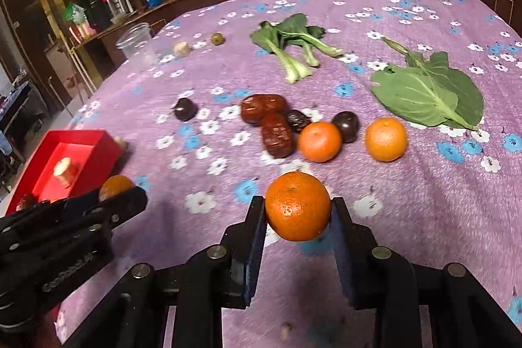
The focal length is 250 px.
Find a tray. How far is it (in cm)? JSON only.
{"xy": [92, 151], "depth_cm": 21.0}
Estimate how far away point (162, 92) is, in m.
0.357
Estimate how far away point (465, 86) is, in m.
0.241
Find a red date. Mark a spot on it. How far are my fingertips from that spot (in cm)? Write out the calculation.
Where the fingertips would meet: at (297, 207), depth ~ 12.9 cm
Red date: at (277, 134), depth ~ 21.2 cm
Ahead = object depth - fingertip depth = 21.2 - 12.9 = 8.3 cm
Right of the fingertips ~ -1.6 cm
Down from the fingertips ~ -3.9 cm
Total distance = sqrt(ahead**2 + right**2 + down**2) = sqrt(8.3**2 + (-1.6)**2 + (-3.9)**2) = 9.3 cm
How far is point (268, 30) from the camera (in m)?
0.377
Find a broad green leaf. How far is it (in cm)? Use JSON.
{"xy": [405, 92], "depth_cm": 23.5}
